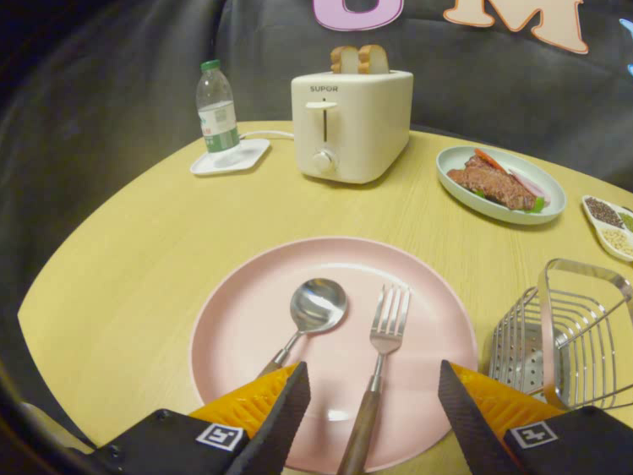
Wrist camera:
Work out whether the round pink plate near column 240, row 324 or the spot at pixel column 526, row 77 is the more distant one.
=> The spot at pixel column 526, row 77 is deeper.
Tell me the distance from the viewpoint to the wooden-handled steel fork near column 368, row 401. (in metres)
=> That's 0.14m.
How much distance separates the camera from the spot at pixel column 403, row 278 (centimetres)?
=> I'd say 23cm.
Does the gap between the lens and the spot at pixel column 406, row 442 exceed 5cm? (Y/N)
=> Y
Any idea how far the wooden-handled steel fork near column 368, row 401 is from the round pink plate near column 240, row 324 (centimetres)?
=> About 12cm.
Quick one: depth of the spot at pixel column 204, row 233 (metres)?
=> Its depth is about 0.33m.
